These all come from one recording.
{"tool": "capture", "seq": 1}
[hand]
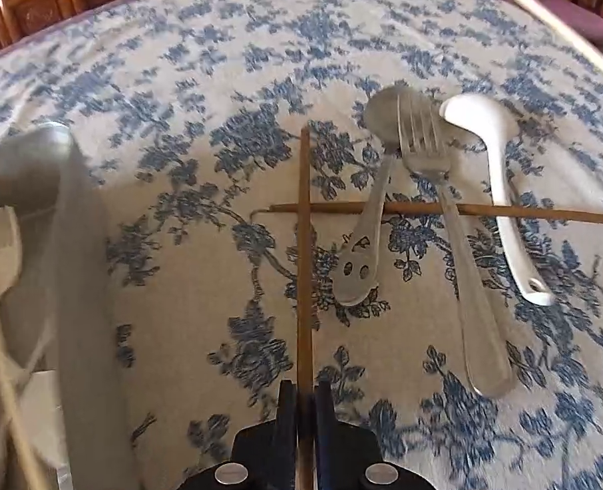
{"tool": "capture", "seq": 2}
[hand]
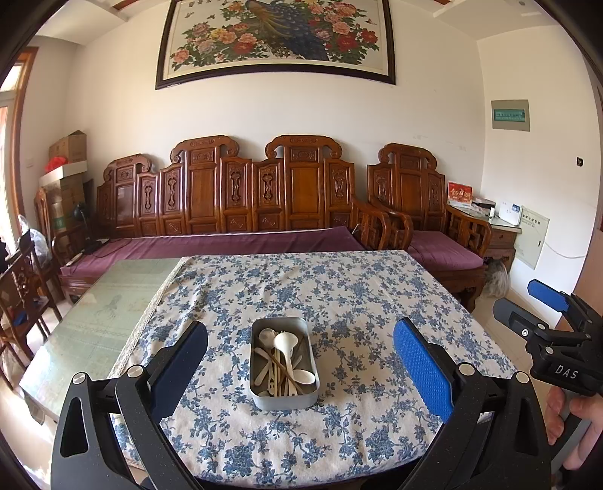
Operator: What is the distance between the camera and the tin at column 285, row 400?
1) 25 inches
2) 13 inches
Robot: 2
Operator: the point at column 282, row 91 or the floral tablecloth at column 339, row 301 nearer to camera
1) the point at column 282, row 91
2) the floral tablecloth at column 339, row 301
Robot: 2
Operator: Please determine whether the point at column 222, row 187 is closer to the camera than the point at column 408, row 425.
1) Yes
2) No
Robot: 2
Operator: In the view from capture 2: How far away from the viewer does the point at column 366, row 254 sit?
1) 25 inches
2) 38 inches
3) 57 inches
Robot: 2
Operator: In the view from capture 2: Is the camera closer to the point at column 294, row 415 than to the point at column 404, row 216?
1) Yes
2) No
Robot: 1
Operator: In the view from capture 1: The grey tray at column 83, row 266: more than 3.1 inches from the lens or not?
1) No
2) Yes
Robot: 2
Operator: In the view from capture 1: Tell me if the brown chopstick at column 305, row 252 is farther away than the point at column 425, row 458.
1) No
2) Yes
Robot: 2
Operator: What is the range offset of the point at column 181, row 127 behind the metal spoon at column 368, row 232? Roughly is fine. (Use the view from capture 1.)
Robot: 3 inches
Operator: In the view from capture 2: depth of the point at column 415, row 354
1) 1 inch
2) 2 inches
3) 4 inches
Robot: 3
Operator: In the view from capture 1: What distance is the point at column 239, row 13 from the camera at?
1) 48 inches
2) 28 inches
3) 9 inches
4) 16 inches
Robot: 4
